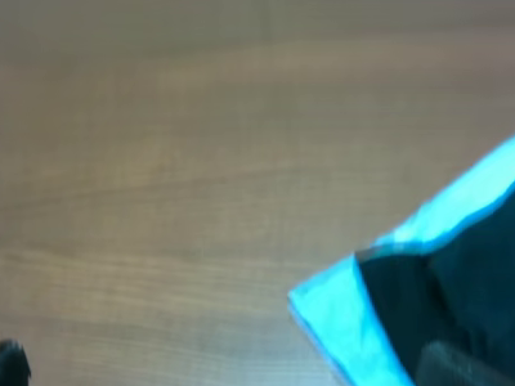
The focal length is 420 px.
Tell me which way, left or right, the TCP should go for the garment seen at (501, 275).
right

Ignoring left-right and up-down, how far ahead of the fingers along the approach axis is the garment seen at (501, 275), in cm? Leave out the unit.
20

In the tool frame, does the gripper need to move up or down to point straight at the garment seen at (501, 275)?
down

